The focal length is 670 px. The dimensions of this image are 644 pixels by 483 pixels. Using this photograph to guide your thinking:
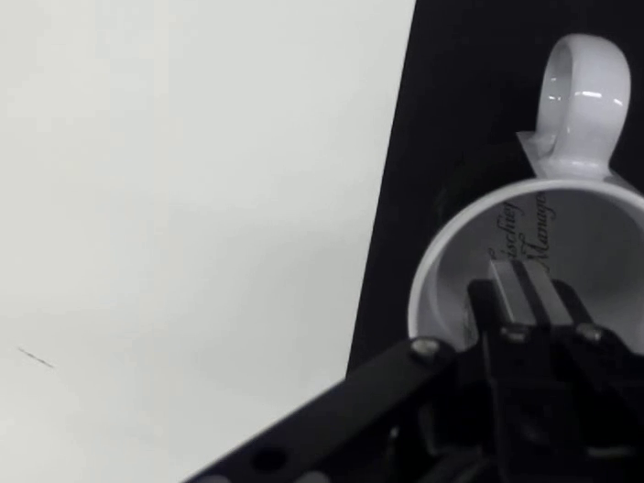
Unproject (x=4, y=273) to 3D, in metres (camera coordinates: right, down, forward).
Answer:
(-0.159, 0.016, 0.361)

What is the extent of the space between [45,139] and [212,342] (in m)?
0.124

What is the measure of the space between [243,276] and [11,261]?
119 mm

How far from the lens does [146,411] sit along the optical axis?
373mm

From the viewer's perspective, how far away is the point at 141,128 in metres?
0.317

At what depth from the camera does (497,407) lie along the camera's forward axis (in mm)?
100

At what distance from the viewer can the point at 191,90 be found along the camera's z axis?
0.305m

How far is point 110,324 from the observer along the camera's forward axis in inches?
14.11

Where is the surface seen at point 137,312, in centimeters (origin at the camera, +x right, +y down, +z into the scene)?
(-9.2, 3.5, 35.2)

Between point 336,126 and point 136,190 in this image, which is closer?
point 336,126

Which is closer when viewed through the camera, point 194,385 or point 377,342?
point 377,342

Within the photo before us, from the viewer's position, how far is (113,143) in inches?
12.70

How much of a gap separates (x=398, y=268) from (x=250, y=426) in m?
0.123

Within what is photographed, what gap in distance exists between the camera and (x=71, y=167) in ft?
1.089

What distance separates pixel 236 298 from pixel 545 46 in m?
0.186

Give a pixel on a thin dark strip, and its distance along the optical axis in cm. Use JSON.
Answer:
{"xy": [531, 293], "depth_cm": 14.5}

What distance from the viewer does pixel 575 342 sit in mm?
123

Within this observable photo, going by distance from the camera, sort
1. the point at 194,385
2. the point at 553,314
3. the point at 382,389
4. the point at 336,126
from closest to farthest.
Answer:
the point at 382,389 → the point at 553,314 → the point at 336,126 → the point at 194,385
